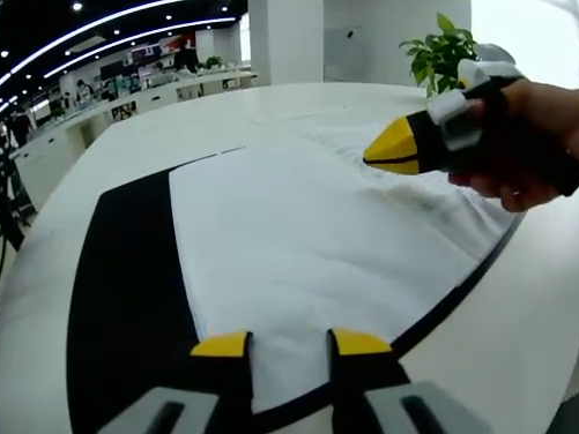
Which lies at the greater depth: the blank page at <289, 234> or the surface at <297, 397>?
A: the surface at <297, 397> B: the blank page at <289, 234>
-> B
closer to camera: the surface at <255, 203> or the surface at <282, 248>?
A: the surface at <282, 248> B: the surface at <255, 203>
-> A
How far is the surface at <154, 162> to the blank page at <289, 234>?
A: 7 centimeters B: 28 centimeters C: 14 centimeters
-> B
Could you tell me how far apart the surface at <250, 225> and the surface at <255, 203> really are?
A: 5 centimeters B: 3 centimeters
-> B
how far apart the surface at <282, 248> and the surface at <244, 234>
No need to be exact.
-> 3 centimeters
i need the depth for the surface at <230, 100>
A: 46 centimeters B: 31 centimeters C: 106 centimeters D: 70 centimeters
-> D
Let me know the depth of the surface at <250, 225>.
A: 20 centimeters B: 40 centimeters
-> A
